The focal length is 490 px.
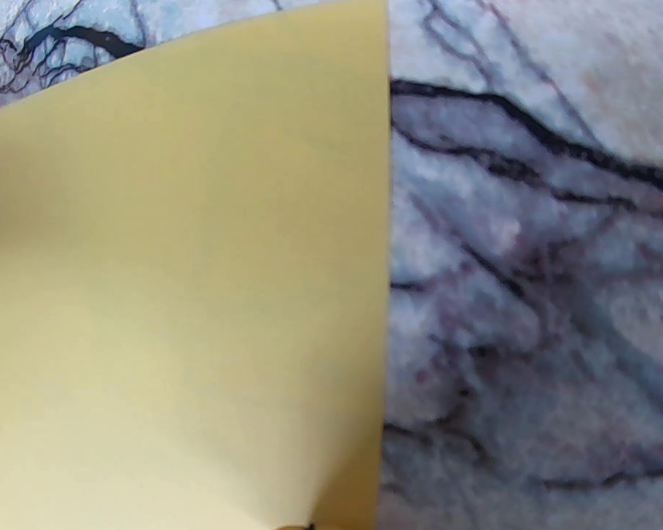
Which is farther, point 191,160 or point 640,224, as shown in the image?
point 191,160

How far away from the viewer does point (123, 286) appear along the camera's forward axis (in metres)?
0.11

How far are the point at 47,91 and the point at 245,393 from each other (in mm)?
110

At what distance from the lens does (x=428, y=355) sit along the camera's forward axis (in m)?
0.08

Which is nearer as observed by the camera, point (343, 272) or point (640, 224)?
point (640, 224)

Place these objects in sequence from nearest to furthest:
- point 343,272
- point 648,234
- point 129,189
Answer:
point 648,234 < point 343,272 < point 129,189

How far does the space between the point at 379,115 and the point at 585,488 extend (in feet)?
0.24

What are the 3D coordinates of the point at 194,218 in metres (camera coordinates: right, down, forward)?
(-0.028, -0.010, 0.099)

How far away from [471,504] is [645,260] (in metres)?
0.05

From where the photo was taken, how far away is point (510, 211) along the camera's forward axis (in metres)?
0.07

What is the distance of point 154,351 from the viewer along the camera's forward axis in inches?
4.07

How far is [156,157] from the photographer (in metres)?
0.10

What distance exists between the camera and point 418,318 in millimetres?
81

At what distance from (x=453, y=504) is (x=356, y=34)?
8.7cm

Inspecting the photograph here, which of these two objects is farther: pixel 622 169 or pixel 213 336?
pixel 213 336

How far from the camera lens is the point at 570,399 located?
0.07 metres

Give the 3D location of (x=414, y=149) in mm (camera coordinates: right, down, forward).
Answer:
(14, -19, 79)

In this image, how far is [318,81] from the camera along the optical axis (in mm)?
85

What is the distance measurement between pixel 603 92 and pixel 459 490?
0.236ft

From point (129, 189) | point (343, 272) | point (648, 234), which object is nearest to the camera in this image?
point (648, 234)

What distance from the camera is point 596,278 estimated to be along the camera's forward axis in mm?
67

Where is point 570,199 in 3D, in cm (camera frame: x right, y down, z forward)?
(3.7, -1.0, 6.8)

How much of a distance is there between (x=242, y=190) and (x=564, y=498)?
0.08 m
